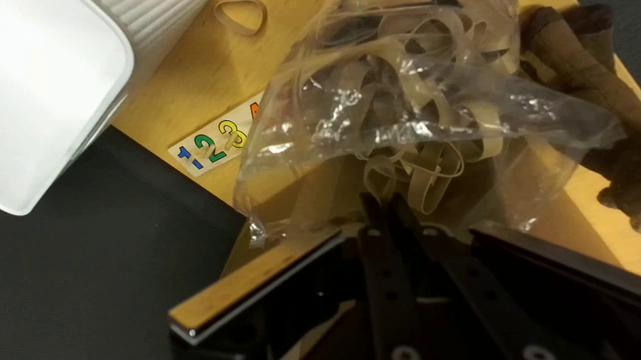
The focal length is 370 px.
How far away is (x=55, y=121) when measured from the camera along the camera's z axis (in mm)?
443

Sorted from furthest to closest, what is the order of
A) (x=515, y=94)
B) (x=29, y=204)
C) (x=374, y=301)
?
(x=29, y=204) → (x=515, y=94) → (x=374, y=301)

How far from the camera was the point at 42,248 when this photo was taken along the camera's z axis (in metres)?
0.410

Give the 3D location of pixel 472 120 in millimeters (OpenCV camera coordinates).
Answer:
(58, -23, 140)

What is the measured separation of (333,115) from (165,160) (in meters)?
0.406

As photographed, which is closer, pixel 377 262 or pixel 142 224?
pixel 377 262

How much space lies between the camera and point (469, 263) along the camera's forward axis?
0.101 metres

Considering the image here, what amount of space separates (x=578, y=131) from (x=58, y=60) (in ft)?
1.613

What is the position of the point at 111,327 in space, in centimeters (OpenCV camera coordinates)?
(-23.7, 16.9, 42.0)

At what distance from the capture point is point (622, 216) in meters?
0.431

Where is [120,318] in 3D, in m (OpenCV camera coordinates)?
(-0.232, 0.162, 0.427)

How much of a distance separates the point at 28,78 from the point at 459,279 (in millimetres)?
535

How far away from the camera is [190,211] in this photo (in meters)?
0.522

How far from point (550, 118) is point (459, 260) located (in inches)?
2.91

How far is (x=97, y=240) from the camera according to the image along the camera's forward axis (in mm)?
443

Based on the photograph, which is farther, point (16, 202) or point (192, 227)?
point (192, 227)

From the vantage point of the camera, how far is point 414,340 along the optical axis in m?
0.072

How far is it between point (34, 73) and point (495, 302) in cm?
54.0

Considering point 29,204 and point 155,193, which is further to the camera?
point 155,193

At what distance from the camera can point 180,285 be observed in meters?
0.480

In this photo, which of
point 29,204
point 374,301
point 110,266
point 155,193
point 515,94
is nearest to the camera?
point 374,301

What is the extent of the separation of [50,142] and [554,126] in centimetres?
49.4

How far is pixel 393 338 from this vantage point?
73 millimetres
